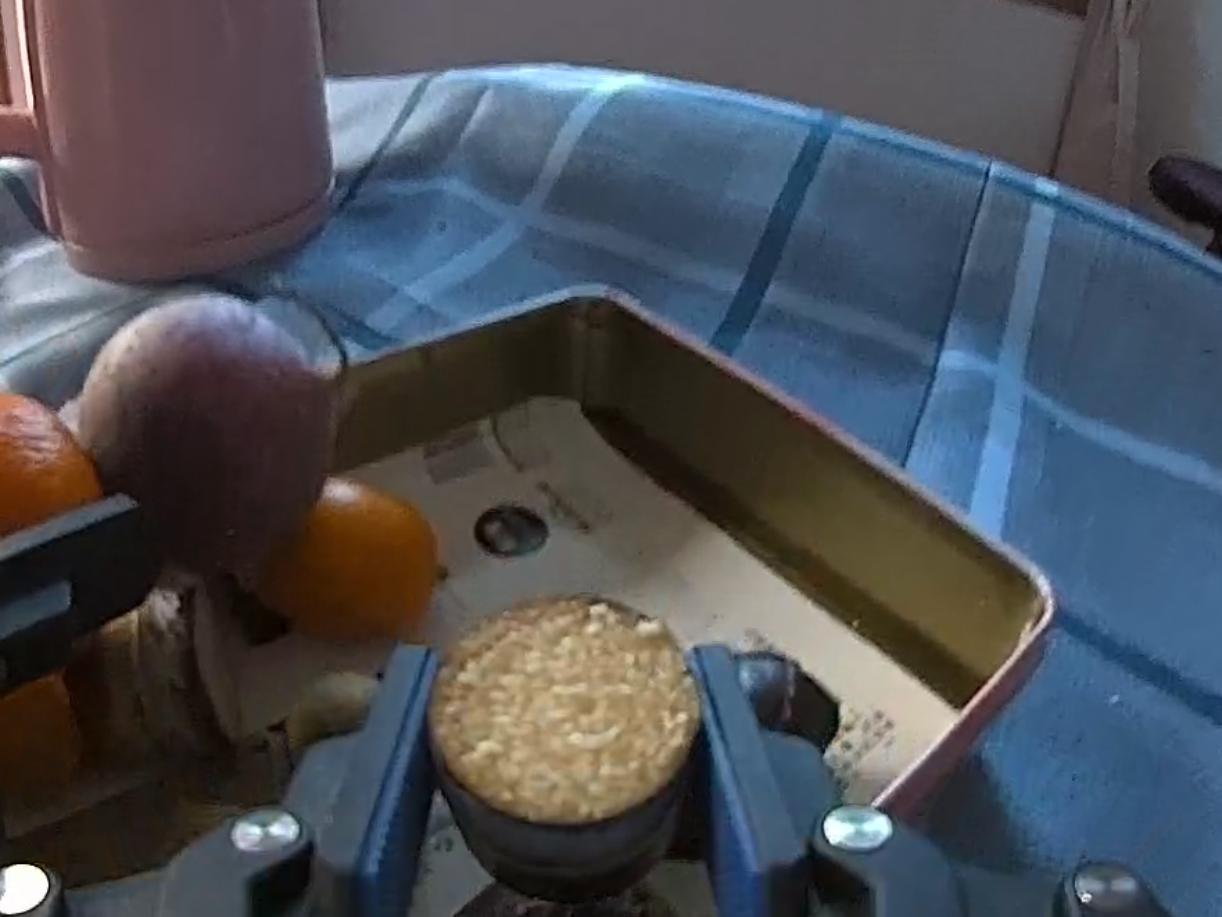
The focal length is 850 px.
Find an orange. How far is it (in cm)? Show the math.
Pixel: (358, 572)
Edges: (312, 636), (409, 504)
Size in the image = √((409 - 312)² + (636 - 504)²) = 164 px
True size ≈ 3.6 cm
Depth = focal length × true size / size in the image = 850 × 3.6 / 164 = 18.7 cm
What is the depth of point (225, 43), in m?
0.296
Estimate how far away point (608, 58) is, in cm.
121.0
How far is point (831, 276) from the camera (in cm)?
31.0
